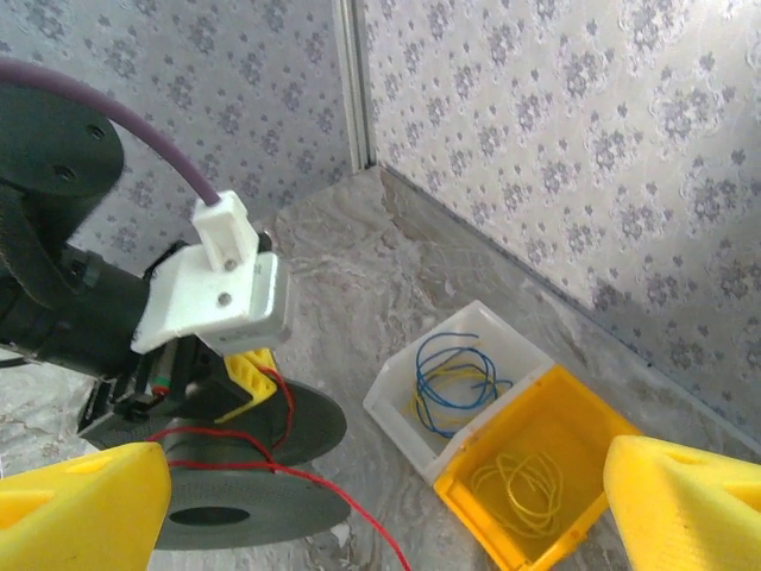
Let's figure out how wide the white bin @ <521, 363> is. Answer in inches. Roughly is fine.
About 5 inches, judging by the image.
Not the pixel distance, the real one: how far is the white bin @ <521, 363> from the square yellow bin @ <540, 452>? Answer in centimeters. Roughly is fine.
10 centimeters or so.
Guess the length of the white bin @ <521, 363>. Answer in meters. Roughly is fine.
Around 0.18 meters long.
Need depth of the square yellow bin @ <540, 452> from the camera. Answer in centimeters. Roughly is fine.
I'd estimate 51 centimeters.
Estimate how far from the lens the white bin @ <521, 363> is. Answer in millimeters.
Looks like 529 millimeters.
